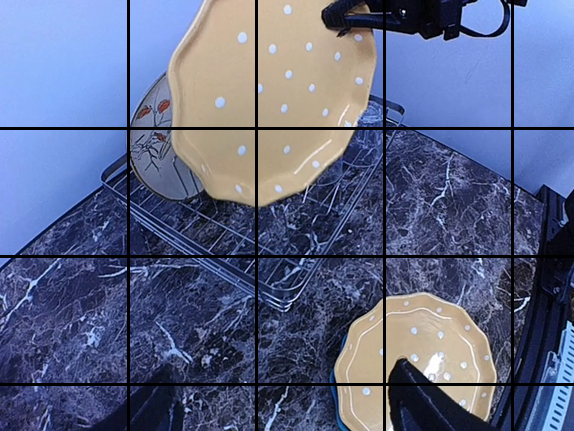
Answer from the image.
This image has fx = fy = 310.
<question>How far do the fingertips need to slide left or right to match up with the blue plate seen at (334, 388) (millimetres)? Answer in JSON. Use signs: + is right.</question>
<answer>{"right_mm": 54}</answer>
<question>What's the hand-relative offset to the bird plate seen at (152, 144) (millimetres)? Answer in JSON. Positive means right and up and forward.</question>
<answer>{"right_mm": -177, "up_mm": 20, "forward_mm": 332}</answer>
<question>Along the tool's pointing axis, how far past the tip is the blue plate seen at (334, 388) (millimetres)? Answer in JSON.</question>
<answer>{"answer_mm": 122}</answer>
